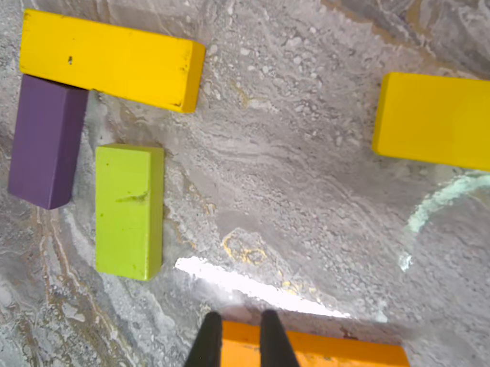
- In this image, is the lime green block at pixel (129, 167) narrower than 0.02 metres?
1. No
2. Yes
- 1
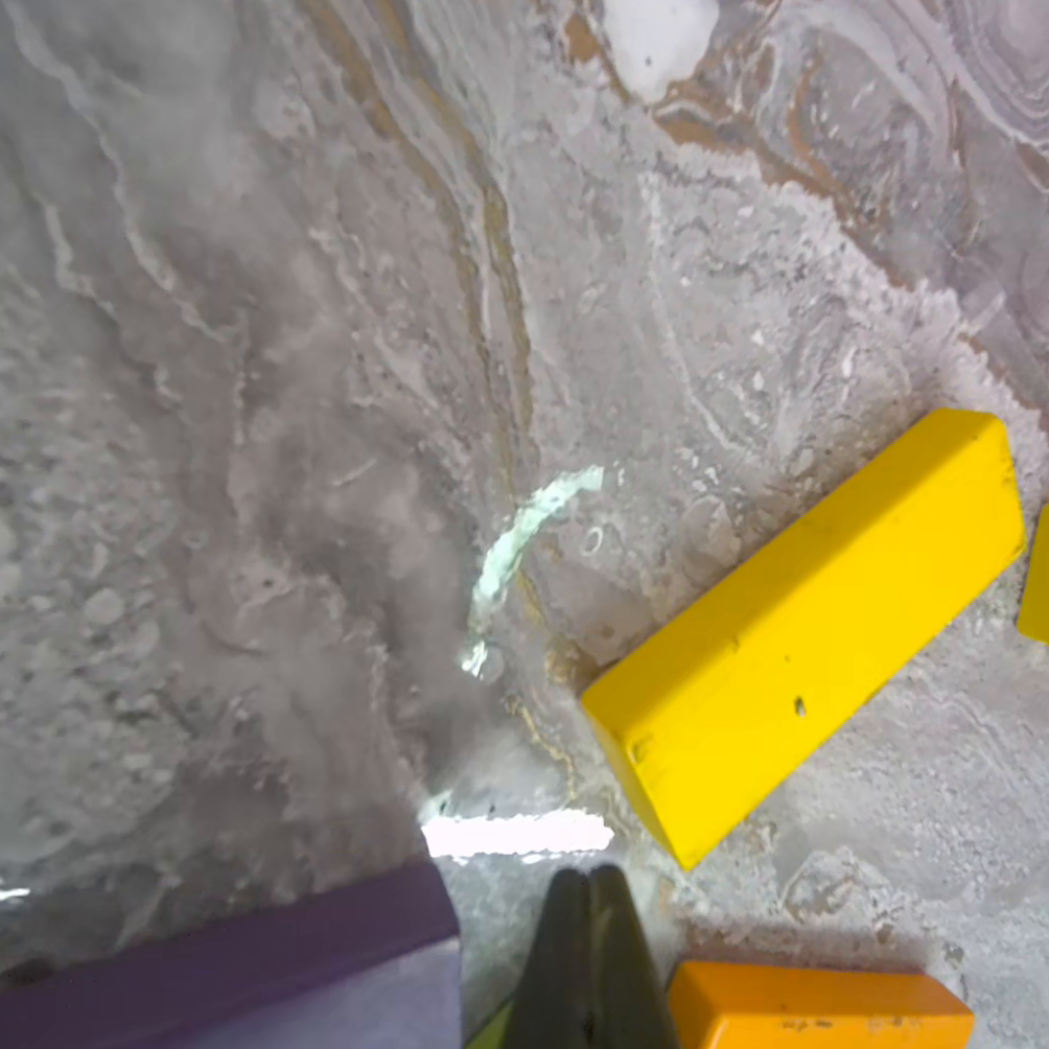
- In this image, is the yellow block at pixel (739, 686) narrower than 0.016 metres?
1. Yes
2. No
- 2
